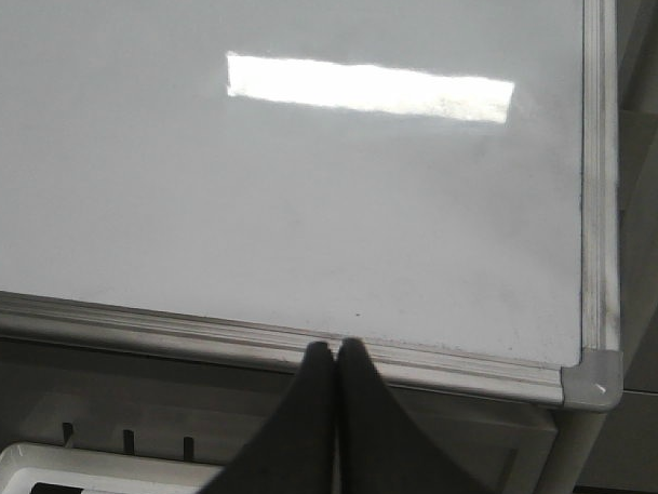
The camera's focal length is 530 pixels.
Pixel x=544, y=254 appears at a camera distance of 28.5 cm.
The matt grey corner cap @ x=592, y=379 appears at a camera distance of 26.8 cm.
Pixel x=190, y=102 appears at a camera distance of 29.5 cm.
Pixel x=54, y=138 appears at a camera distance of 28.8 cm.
Pixel x=309, y=307 appears at a camera distance of 27.5 cm.
Pixel x=477, y=28 appears at a camera distance of 31.0 cm.
